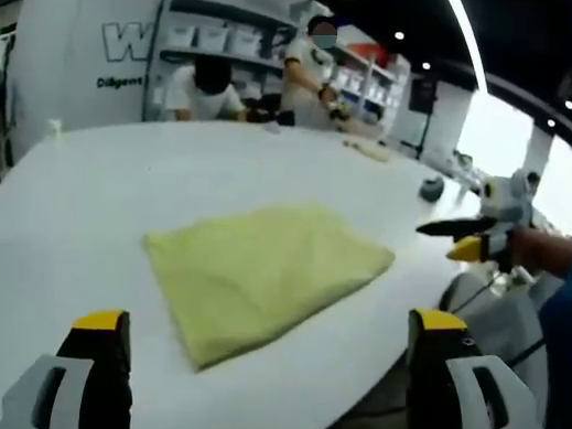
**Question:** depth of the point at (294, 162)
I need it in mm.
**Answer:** 783 millimetres.

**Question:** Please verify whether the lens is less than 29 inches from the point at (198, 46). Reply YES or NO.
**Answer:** NO

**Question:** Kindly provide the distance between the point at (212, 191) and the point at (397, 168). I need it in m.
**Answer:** That's roughly 1.053 metres.

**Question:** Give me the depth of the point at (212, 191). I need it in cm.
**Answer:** 48.1 centimetres from the camera.

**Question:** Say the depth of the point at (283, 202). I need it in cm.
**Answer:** Looks like 50.8 centimetres.

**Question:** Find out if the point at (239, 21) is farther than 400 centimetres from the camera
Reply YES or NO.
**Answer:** NO

